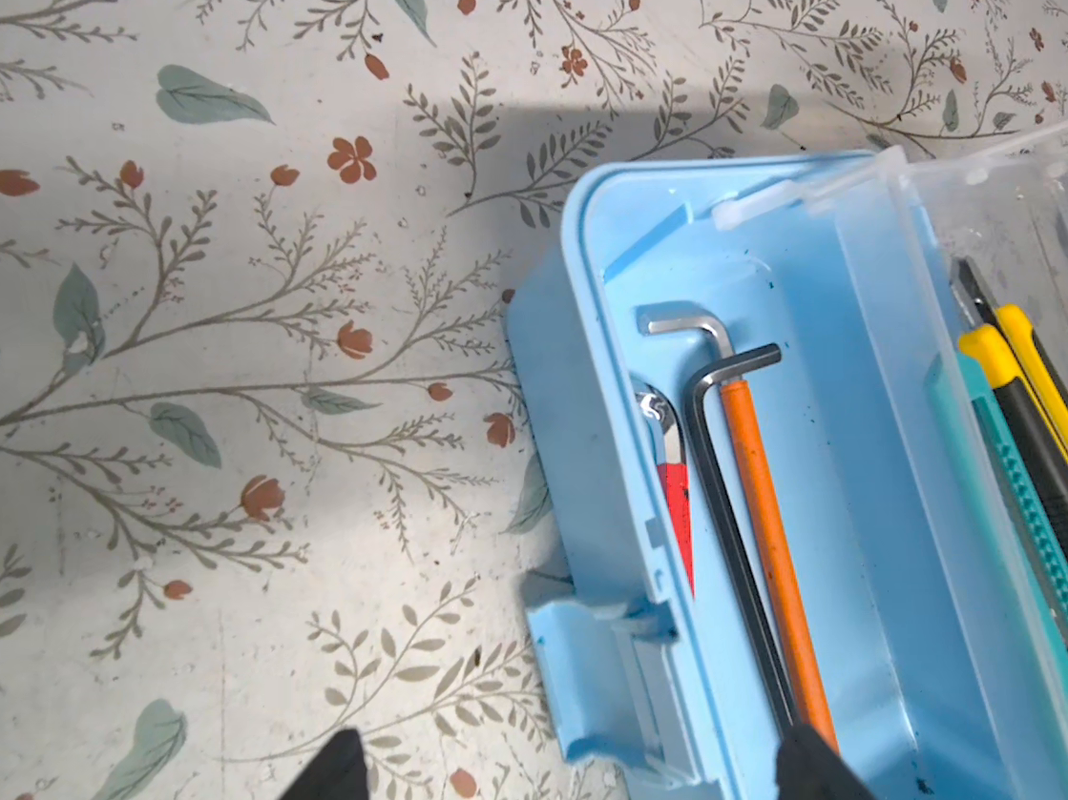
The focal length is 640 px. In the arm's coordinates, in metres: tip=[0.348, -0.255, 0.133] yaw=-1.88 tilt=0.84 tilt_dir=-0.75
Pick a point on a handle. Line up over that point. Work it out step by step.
Handle: pixel (738, 401)
Where the gripper would land: (398, 677)
Gap right in the picture: about 0.129 m
Gap up in the picture: about 0.093 m
Picture right, in the arm's axes = (cos(yaw), sin(yaw)) = (cos(-1.88), sin(-1.88)) = (-0.304, -0.953)
Picture up, in the arm's axes = (-sin(yaw), cos(yaw)) = (0.953, -0.304)
Move = gap right * picture right + gap up * picture up = 0.129 * (-0.304, -0.953) + 0.093 * (0.953, -0.304) = (0.049, -0.151) m
New position = tip + move = (0.348, -0.255) + (0.049, -0.151) = (0.397, -0.406) m
Length of the move = sqrt(0.049^2 + (-0.151)^2) = 0.159 m
Lined up to begin with (within 0.02 m)? 0.159 >= 0.02, so no
